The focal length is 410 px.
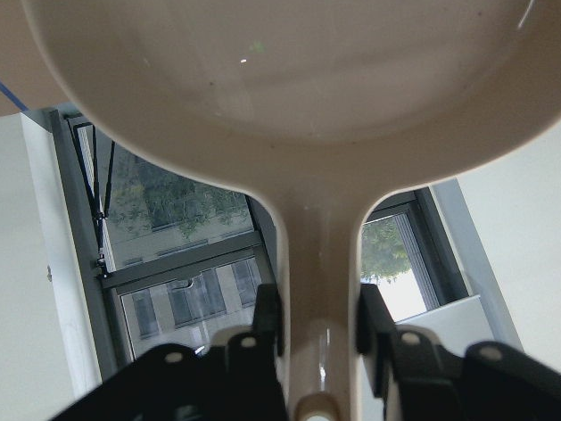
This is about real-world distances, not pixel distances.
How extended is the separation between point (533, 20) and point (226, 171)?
132 mm

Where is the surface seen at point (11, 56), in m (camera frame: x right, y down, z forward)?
(-0.306, -0.175, 0.470)

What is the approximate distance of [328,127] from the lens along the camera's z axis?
0.177 meters

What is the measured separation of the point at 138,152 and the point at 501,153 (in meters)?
0.126

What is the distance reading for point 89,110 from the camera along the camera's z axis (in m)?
0.144

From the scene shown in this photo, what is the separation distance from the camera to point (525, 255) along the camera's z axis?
1.722 meters

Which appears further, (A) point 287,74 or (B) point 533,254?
(B) point 533,254

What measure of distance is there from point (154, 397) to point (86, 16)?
0.447 ft

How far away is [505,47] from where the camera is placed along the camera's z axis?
0.163 m

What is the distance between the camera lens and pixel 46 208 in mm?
1532

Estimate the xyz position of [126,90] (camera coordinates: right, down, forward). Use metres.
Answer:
(-0.059, -0.046, 0.158)

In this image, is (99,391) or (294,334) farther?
(294,334)

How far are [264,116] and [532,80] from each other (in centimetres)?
10.3

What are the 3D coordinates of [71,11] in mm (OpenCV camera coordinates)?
(-75, -72, 149)

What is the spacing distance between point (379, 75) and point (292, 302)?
0.332 feet

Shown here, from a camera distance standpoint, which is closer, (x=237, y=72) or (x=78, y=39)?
(x=78, y=39)

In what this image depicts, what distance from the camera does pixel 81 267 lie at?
1.713 m

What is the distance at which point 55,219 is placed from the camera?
158.7cm

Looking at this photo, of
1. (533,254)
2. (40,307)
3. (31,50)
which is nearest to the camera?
(31,50)

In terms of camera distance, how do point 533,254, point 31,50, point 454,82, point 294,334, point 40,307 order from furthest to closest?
point 533,254, point 40,307, point 31,50, point 454,82, point 294,334

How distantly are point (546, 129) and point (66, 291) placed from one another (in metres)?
1.676

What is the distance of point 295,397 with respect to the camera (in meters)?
0.132

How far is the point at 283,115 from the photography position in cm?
17.8
